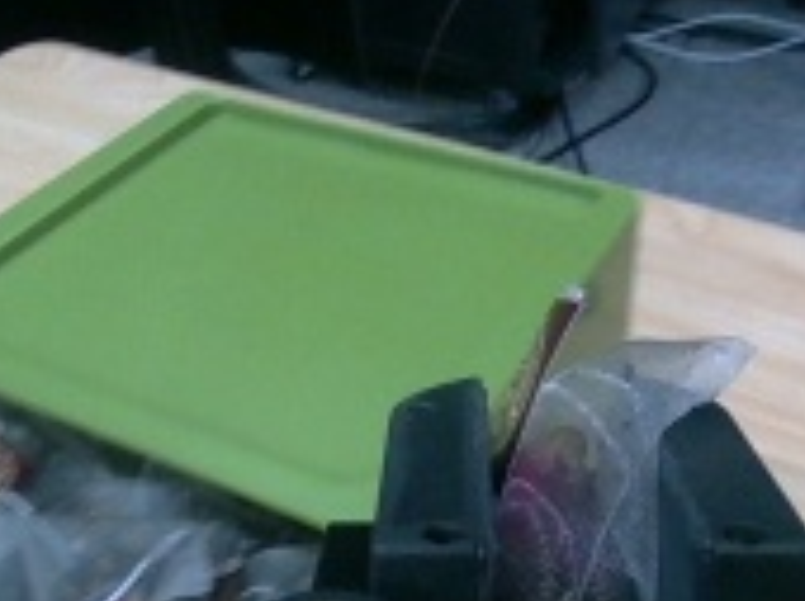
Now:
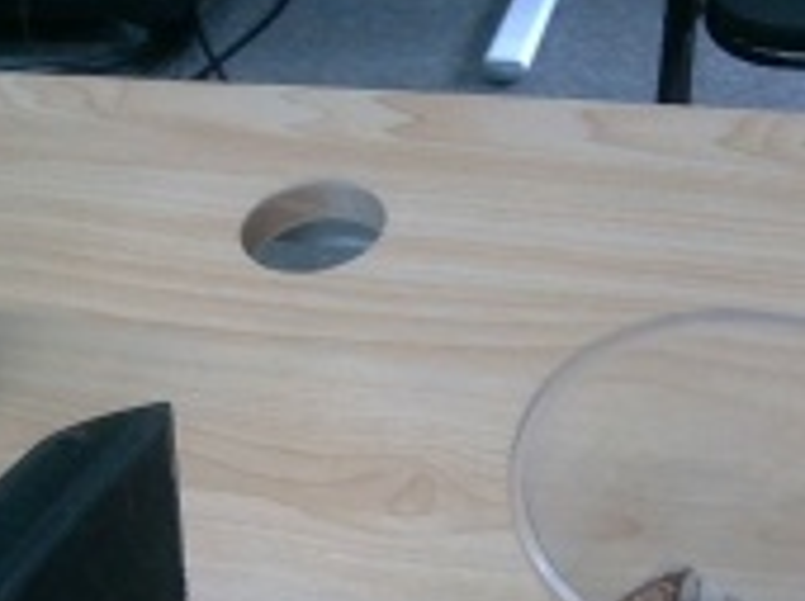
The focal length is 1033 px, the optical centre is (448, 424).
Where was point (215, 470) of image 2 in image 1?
out of view
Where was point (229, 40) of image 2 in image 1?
[590, 123]
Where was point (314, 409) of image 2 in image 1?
out of view
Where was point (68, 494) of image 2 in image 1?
on the gripper
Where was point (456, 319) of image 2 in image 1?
out of view
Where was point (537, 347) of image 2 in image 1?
out of view
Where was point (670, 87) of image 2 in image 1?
out of view
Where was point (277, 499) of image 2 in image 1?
out of view
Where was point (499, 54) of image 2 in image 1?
out of view
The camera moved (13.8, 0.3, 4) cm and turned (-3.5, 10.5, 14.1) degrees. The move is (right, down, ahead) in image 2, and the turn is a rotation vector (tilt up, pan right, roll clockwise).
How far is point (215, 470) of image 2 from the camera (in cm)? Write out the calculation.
Match in image 1: out of view, so can't triangulate
Depth: about 28.4 cm
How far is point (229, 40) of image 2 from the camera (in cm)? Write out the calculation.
Match in image 1: (590, 123)
Lens distortion: small
With the camera's turn undone = (590, 123) rotated by (3.5, -10.5, -14.1) degrees = (316, 51)
Shift in x = 316 - 229 = 87 px
Pixels from centre = 316 - 448 = -132 px
Depth = (focal length * move right - pixels from centre * move ahead) / shift = (1033 * 13.8 - (-132) * 4) / 87 = (14255.4 - (-528)) / 87 = 14783.4 / 87 = 169.9 cm
